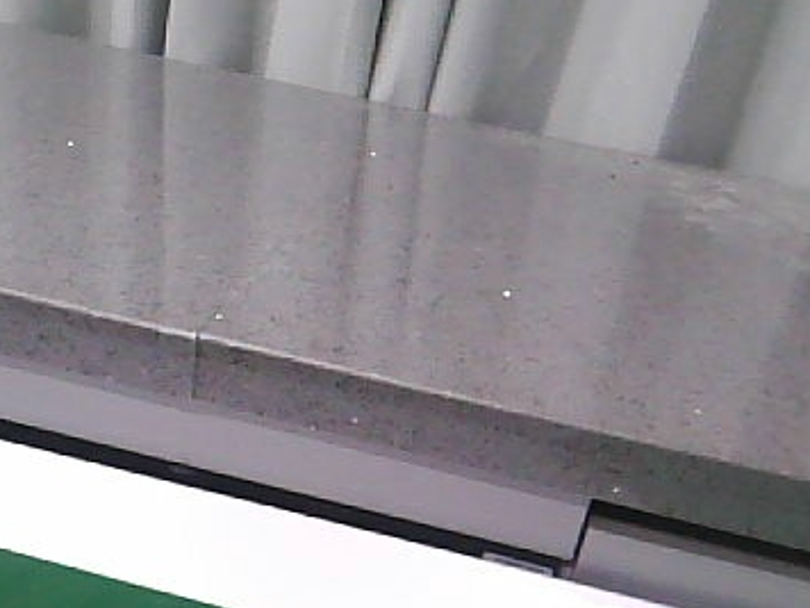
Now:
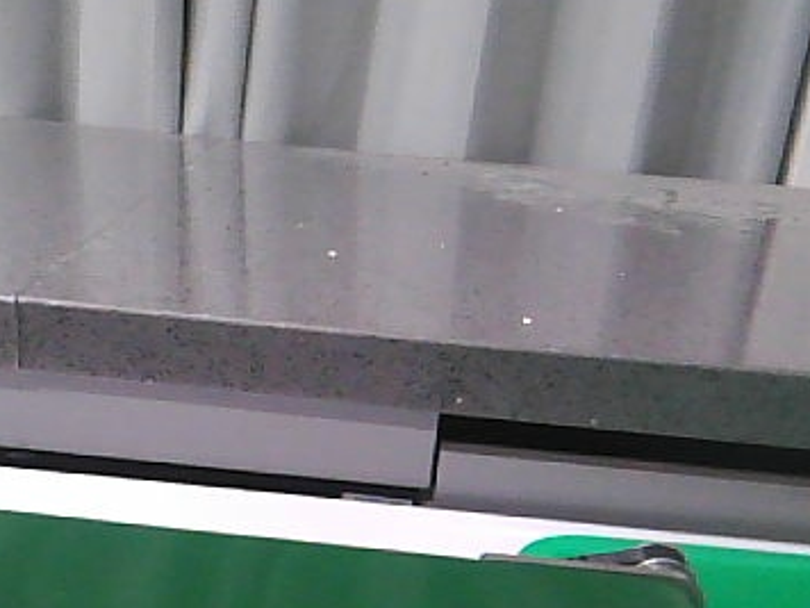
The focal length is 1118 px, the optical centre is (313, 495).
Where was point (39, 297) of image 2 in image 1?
[219, 335]
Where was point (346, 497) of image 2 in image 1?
[487, 557]
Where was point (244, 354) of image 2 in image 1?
[408, 415]
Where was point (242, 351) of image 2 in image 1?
[407, 413]
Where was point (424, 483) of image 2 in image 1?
[566, 555]
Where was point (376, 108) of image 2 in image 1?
[571, 91]
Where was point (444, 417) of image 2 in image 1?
[597, 502]
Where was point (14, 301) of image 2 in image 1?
[196, 338]
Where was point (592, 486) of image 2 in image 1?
[738, 585]
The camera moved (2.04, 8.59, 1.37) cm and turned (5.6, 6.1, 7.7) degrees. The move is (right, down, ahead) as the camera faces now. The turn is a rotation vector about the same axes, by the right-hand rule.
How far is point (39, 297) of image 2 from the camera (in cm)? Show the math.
Match in image 1: (219, 335)
Lens distortion: small
Without the rotation = (219, 335) rotated by (-5.6, -6.1, -7.7) degrees = (86, 466)
Shift in y = 466 − 297 = 169 px
Pixels from centre = 466 − 495 = -29 px
Depth = (focal length × move down − pixels from centre × move ahead) / shift = (1118 × 8.59 − (-29) × 1.37) / 169 = (9603.62 − (-39.73)) / 169 = 9643.35 / 169 = 57.1 cm
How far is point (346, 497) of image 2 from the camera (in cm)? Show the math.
Match in image 1: (487, 557)
Lens distortion: small
Without the rotation = (487, 557) rotated by (-5.6, -6.1, -7.7) degrees = (382, 650)
Shift in y = 650 − 497 = 153 px
Pixels from centre = 650 − 495 = 155 px
Depth = (focal length × move down − pixels from centre × move ahead) / shift = (1118 × 8.59 − 155 × 1.37) / 153 = (9603.62 − 212.35) / 153 = 9391.27 / 153 = 61.4 cm
